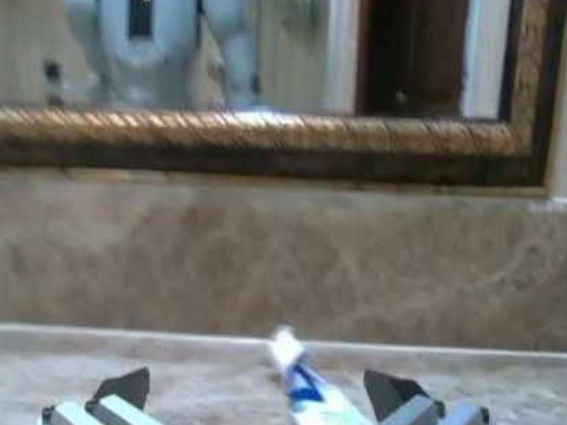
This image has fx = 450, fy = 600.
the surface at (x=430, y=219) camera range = 0.475 m
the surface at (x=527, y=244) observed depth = 0.485 m
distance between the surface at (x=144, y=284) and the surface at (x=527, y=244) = 0.394 m
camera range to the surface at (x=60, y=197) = 0.446 m
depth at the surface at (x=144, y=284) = 0.462 m
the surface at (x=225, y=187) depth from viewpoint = 0.457 m
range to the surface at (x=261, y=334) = 0.477 m
